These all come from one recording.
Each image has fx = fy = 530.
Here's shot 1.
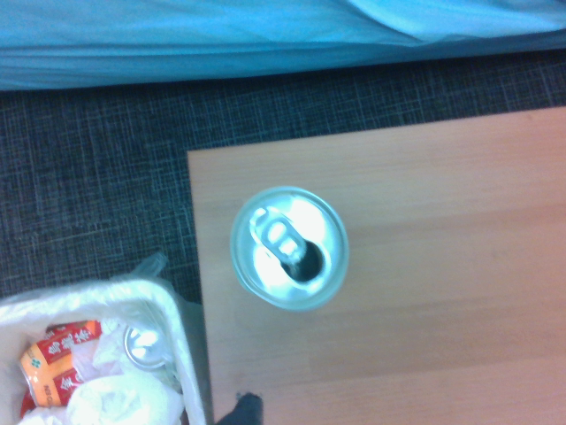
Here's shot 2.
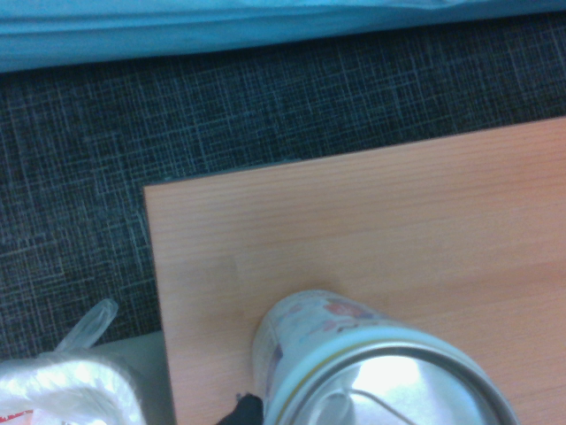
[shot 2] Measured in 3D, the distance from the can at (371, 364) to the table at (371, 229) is 4.4 inches.
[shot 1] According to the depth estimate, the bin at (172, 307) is 18.5 inches from the camera.
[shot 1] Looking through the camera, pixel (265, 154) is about 15.6 inches away.
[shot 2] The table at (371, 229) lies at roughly 10.0 inches from the camera.
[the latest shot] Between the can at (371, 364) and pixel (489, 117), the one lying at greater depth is pixel (489, 117).
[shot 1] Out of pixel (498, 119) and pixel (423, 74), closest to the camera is pixel (498, 119).
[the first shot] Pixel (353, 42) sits 25.7 inches from the camera.
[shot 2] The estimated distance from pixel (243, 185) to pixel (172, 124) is 20.1 inches.
